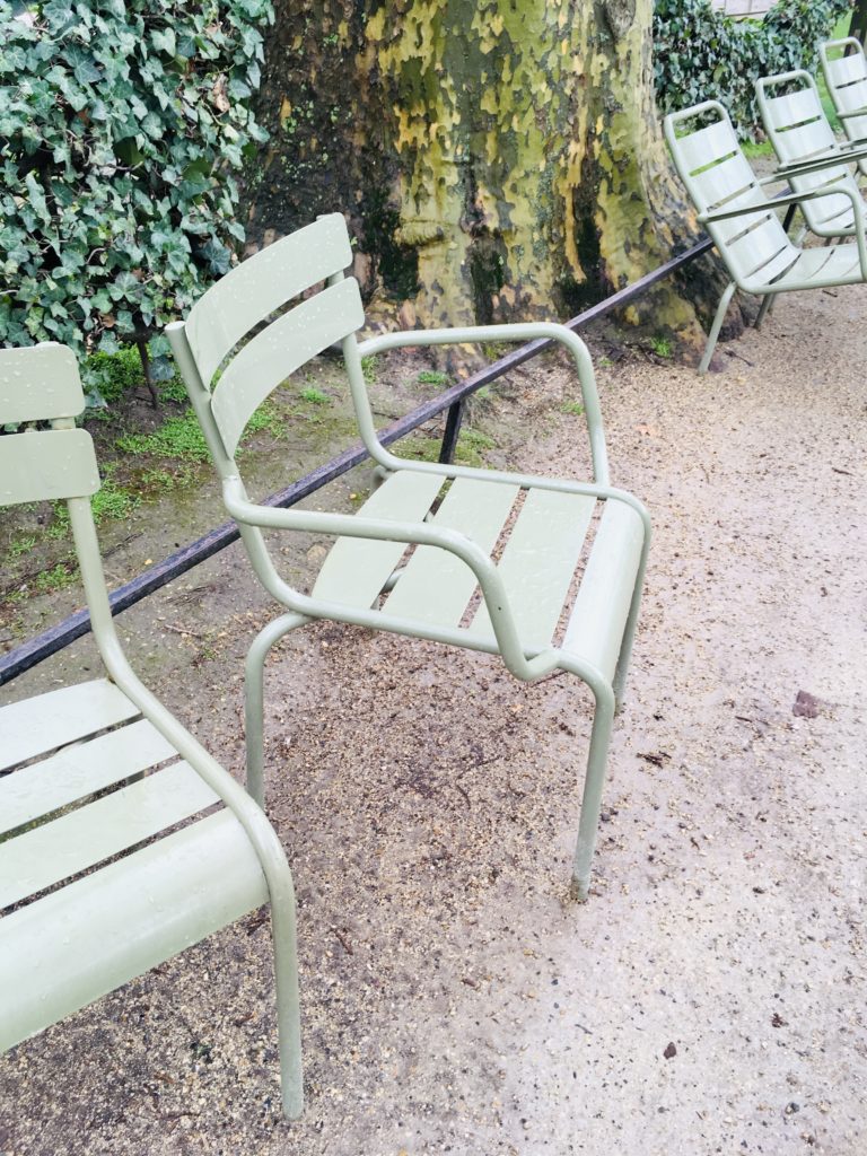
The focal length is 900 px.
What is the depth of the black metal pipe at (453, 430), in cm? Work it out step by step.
Opposite edges: (459, 398), (446, 464)
Real size ≈ 19.7 cm
Size in the image = √((459 - 446)² + (464 - 398)²) = 67 px
Depth = focal length × real size / size in the image = 900 × 19.7 / 67 = 264.6 cm
